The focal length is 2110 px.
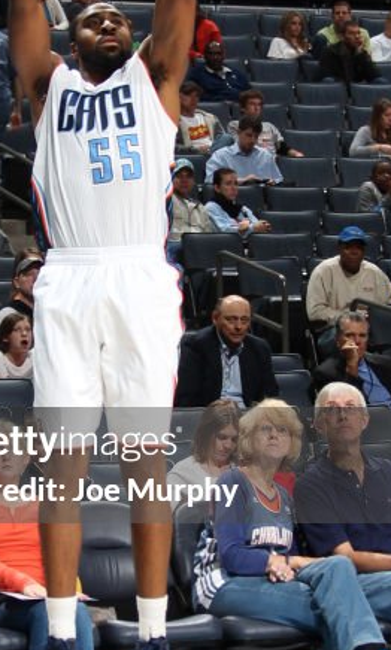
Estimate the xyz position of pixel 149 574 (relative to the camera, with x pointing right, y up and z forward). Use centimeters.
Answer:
(-13, -73, 617)

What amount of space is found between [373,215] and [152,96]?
859 centimetres

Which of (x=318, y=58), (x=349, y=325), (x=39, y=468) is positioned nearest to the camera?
(x=39, y=468)

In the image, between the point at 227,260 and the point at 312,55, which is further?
the point at 312,55

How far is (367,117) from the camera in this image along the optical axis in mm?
16888

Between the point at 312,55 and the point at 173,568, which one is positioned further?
the point at 312,55

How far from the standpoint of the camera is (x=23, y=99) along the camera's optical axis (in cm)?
1595

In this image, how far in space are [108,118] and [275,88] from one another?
10962mm

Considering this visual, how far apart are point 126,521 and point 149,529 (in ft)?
7.92

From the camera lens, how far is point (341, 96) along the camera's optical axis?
17181 millimetres

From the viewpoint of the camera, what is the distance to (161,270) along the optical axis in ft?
20.0

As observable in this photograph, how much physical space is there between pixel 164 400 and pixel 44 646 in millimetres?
1893

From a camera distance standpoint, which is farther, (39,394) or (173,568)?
(173,568)

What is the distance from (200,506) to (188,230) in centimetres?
538

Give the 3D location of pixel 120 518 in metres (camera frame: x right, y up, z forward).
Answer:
(-0.31, -0.78, 8.60)

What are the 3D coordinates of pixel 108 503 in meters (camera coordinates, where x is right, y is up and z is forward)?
(-0.36, -0.73, 8.66)

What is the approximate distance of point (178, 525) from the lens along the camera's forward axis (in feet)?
27.7

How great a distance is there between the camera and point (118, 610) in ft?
28.1

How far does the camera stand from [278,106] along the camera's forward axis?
16.6 m

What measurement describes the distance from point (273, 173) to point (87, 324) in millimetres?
9202

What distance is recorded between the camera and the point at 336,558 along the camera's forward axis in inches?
317

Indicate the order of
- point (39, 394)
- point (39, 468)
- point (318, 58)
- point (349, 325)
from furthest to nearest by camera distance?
point (318, 58), point (349, 325), point (39, 468), point (39, 394)

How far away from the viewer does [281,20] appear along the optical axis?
60.7 feet
